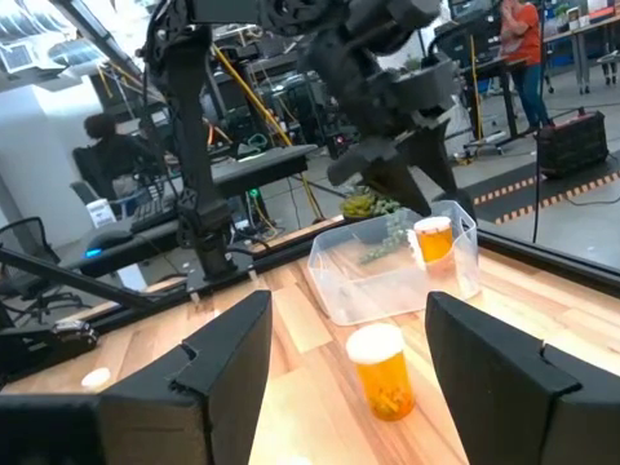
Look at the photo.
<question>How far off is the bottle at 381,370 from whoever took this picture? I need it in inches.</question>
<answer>around 12.6 inches</answer>
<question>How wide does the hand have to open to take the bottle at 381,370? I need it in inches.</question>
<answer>around 1.5 inches</answer>
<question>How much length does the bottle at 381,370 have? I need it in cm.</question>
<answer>around 7.8 centimetres</answer>
